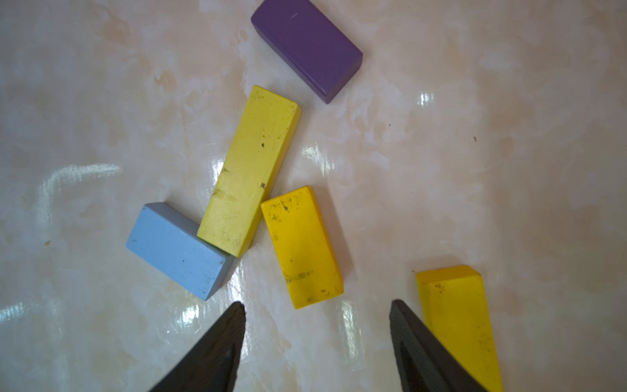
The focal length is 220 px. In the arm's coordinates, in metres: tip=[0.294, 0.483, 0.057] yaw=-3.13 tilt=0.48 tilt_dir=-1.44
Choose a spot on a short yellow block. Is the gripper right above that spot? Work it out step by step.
Short yellow block: pixel (302, 248)
Where the gripper would land: (317, 287)
Gap right in the picture ~ -0.009 m
Gap up in the picture ~ 0.021 m
Picture right, in the arm's axes = (cos(yaw), sin(yaw)) = (cos(-3.13), sin(-3.13)) = (-1.000, -0.012)
Picture up, in the arm's axes = (-sin(yaw), cos(yaw)) = (0.012, -1.000)
Move = gap right * picture right + gap up * picture up = -0.009 * (-1.000, -0.012) + 0.021 * (0.012, -1.000) = (0.009, -0.021) m
New position = tip + move = (0.294, 0.483) + (0.009, -0.021) = (0.303, 0.462) m
Length of the move = sqrt(0.009**2 + (-0.021)**2) = 0.023 m
Lined up (within 0.02 m)? 0.023 >= 0.02, so no
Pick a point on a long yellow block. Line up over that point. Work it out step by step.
Long yellow block: pixel (249, 166)
Where the gripper would land: (317, 287)
Gap right in the picture ~ -0.040 m
Gap up in the picture ~ 0.064 m
Picture right, in the arm's axes = (cos(yaw), sin(yaw)) = (cos(-3.13), sin(-3.13)) = (-1.000, -0.012)
Picture up, in the arm's axes = (-sin(yaw), cos(yaw)) = (0.012, -1.000)
Move = gap right * picture right + gap up * picture up = -0.040 * (-1.000, -0.012) + 0.064 * (0.012, -1.000) = (0.041, -0.064) m
New position = tip + move = (0.294, 0.483) + (0.041, -0.064) = (0.335, 0.419) m
Length of the move = sqrt(0.041**2 + (-0.064)**2) = 0.076 m
Lined up already (within 0.02 m)? 0.076 >= 0.02, so no
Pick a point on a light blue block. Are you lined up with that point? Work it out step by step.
Light blue block: pixel (176, 250)
Where the gripper would land: (317, 287)
Gap right in the picture ~ -0.087 m
Gap up in the picture ~ 0.017 m
Picture right, in the arm's axes = (cos(yaw), sin(yaw)) = (cos(-3.13), sin(-3.13)) = (-1.000, -0.012)
Picture up, in the arm's axes = (-sin(yaw), cos(yaw)) = (0.012, -1.000)
Move = gap right * picture right + gap up * picture up = -0.087 * (-1.000, -0.012) + 0.017 * (0.012, -1.000) = (0.087, -0.016) m
New position = tip + move = (0.294, 0.483) + (0.087, -0.016) = (0.381, 0.467) m
Length of the move = sqrt(0.087**2 + (-0.016)**2) = 0.088 m
Lined up (within 0.02 m)? 0.088 >= 0.02, so no
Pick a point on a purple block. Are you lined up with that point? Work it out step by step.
Purple block: pixel (307, 47)
Where the gripper would land: (317, 287)
Gap right in the picture ~ -0.007 m
Gap up in the picture ~ 0.127 m
Picture right, in the arm's axes = (cos(yaw), sin(yaw)) = (cos(-3.13), sin(-3.13)) = (-1.000, -0.012)
Picture up, in the arm's axes = (-sin(yaw), cos(yaw)) = (0.012, -1.000)
Move = gap right * picture right + gap up * picture up = -0.007 * (-1.000, -0.012) + 0.127 * (0.012, -1.000) = (0.009, -0.127) m
New position = tip + move = (0.294, 0.483) + (0.009, -0.127) = (0.303, 0.356) m
Length of the move = sqrt(0.009**2 + (-0.127)**2) = 0.127 m
Lined up (within 0.02 m)? 0.127 >= 0.02, so no
